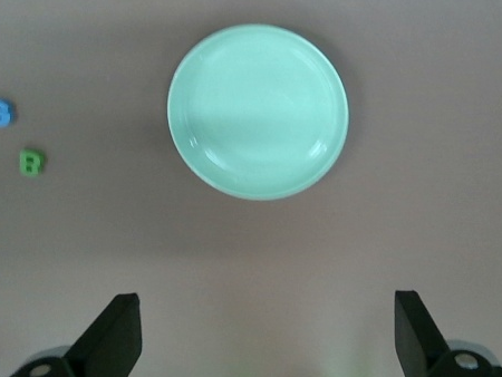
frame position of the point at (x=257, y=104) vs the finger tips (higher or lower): higher
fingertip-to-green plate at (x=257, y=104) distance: 14 in
